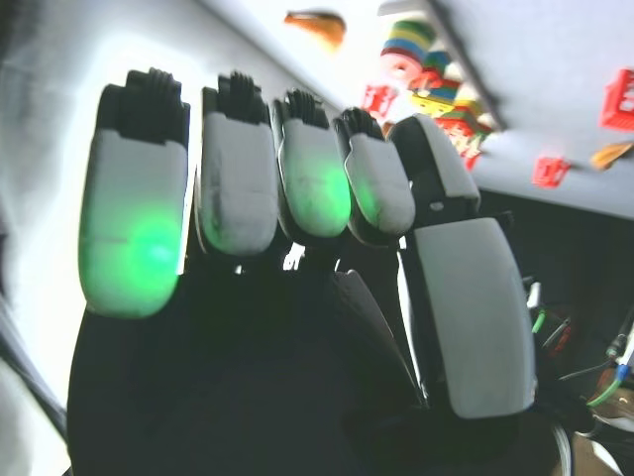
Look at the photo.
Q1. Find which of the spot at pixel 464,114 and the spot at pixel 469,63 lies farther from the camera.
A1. the spot at pixel 464,114

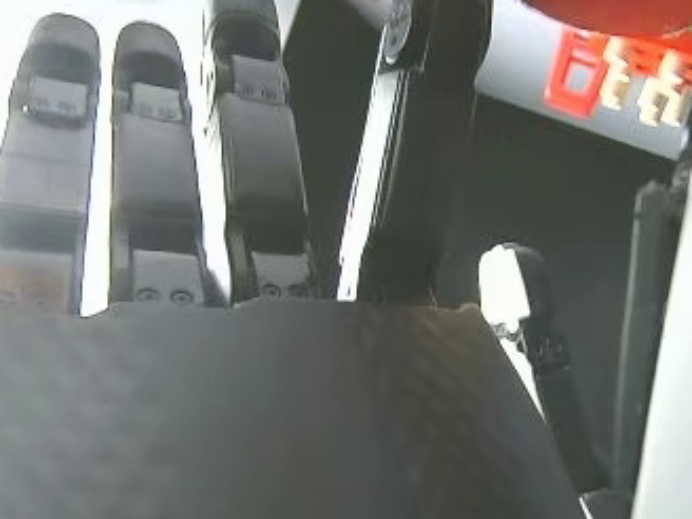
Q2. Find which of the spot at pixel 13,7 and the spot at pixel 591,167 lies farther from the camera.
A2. the spot at pixel 591,167

